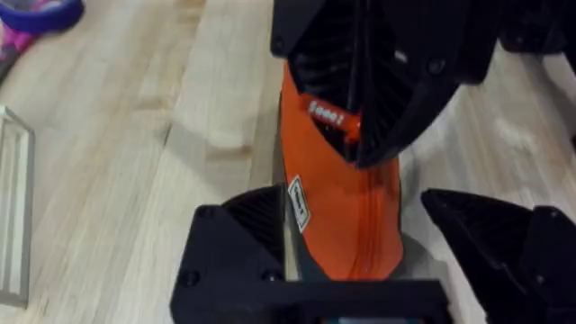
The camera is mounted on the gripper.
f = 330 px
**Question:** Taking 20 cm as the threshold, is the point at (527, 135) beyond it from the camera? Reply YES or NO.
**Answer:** YES

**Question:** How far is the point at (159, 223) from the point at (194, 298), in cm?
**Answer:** about 19 cm

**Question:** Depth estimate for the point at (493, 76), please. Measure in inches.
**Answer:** about 14 in

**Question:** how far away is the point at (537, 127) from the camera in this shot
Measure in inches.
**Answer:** about 13 in

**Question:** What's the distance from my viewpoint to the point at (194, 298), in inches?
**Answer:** about 5 in

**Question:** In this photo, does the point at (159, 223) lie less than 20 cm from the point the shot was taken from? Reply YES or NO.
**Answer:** NO

